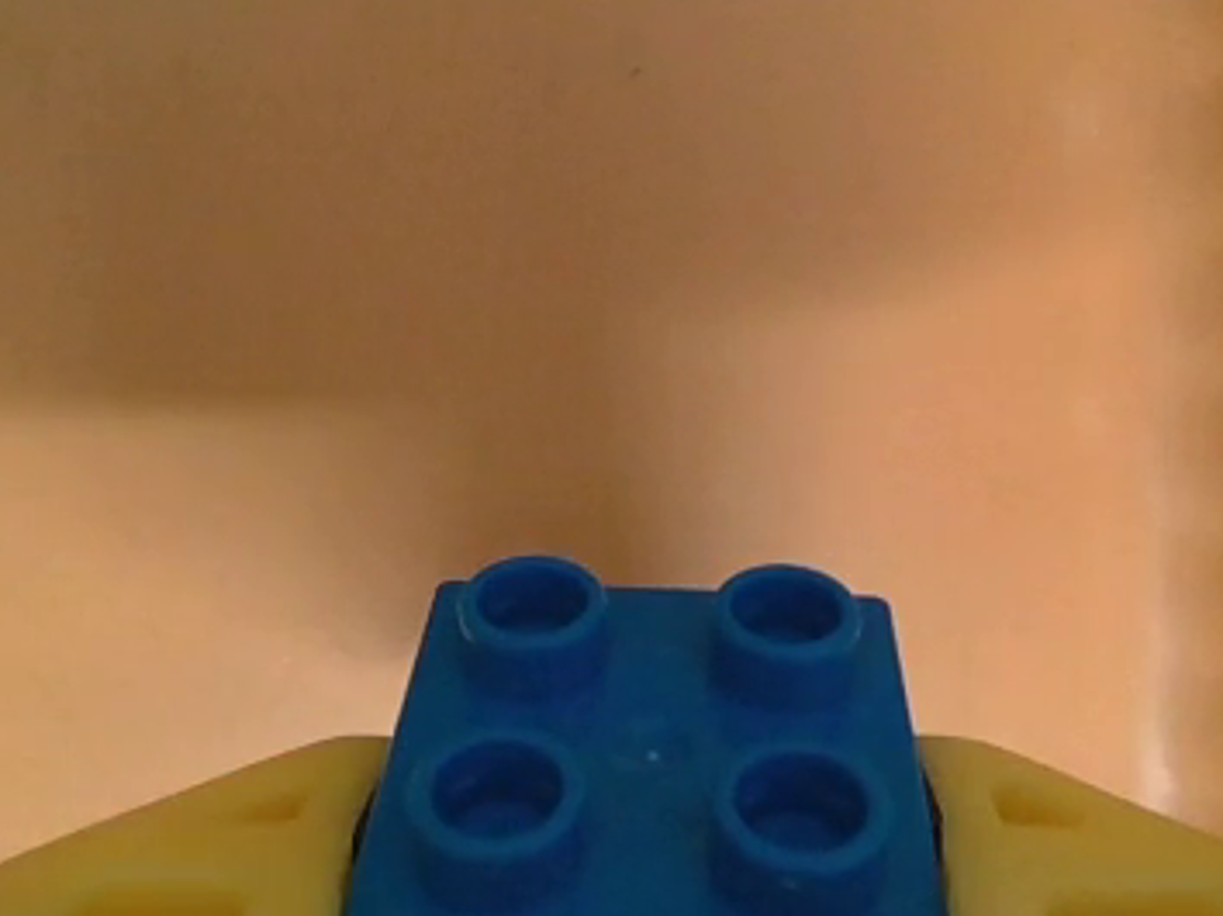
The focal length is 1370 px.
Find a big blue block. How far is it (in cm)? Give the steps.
Position in the image: (644, 910)
Endpoints: (361, 846), (934, 846)
Size in the image = 934 − 361 = 573 px
Actual size ≈ 3.1 cm
Distance from the camera = focal length × actual size / size in the image = 1370 × 3.1 / 573 = 7.4 cm
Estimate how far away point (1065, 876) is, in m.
0.07
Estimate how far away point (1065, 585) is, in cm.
13.7
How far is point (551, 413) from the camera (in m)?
0.12
